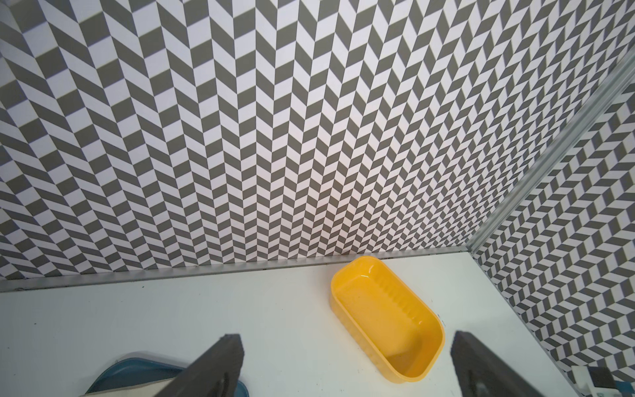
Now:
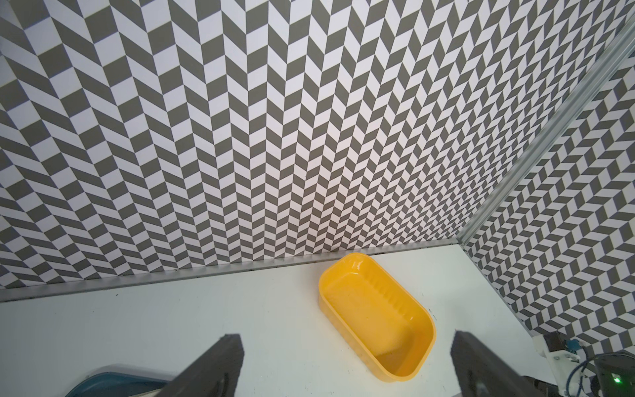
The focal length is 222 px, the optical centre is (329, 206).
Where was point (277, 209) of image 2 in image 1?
[293, 211]
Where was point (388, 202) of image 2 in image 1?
[399, 207]
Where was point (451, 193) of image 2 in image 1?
[461, 200]
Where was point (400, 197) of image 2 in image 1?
[409, 203]
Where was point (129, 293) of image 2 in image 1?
[153, 286]
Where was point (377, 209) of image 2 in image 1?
[388, 215]
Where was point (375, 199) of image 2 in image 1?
[387, 204]
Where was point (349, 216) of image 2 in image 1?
[361, 220]
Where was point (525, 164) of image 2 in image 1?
[536, 174]
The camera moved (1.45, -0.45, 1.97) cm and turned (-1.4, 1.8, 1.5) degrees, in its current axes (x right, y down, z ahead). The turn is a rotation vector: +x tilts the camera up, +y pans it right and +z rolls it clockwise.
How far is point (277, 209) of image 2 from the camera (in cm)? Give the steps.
In image 1: (293, 211)
Lens distortion: small
Corrected for the turn = (293, 211) rotated by (1.4, -1.8, -1.5) degrees = (286, 207)
Disparity in x = 286 − 277 = 9 px, too small to triangulate
Estimated depth ≈ 44.6 cm
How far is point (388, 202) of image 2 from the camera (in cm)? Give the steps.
In image 1: (399, 207)
Lens distortion: small
Corrected for the turn = (399, 207) rotated by (1.4, -1.8, -1.5) degrees = (391, 200)
Disparity in x = 391 − 388 = 3 px, too small to triangulate
Estimated depth ≈ 55.0 cm
